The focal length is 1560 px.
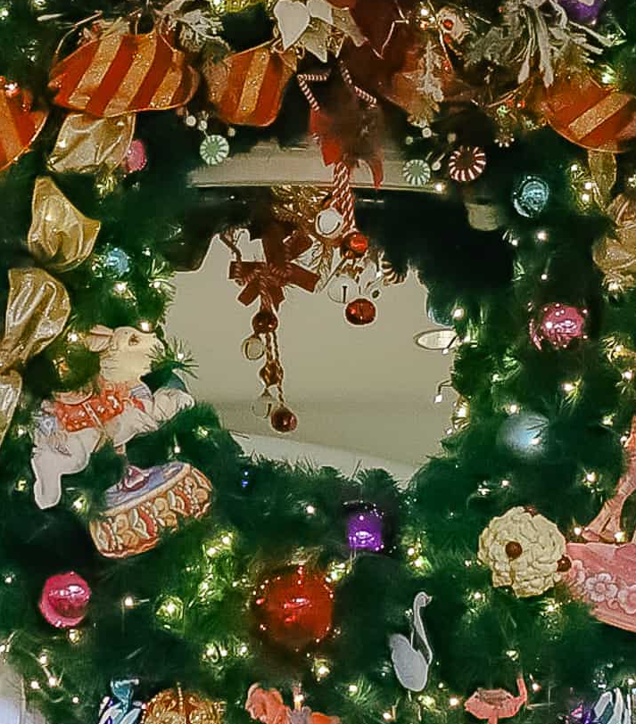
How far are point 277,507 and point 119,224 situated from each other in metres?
0.36

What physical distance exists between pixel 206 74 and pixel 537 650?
2.40ft

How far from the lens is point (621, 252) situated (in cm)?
174

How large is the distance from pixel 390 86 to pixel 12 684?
80cm

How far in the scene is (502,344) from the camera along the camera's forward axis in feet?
5.85

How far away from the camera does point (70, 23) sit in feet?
5.68

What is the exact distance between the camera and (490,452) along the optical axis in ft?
5.56

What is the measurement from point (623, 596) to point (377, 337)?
420mm

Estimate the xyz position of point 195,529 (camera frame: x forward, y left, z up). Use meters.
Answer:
(1.62, 0.13, -0.17)

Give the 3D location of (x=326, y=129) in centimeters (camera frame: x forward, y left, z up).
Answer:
(177, -1, 27)

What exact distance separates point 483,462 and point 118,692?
0.47 meters

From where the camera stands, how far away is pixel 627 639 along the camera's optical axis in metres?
1.65

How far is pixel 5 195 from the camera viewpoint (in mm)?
1665

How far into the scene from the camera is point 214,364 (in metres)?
1.81

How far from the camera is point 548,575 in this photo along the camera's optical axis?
1.63m

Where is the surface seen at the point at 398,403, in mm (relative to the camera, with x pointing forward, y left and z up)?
(1815, -94, -48)

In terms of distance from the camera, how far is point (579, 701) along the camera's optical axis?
1.68 meters

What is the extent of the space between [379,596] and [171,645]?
22 cm
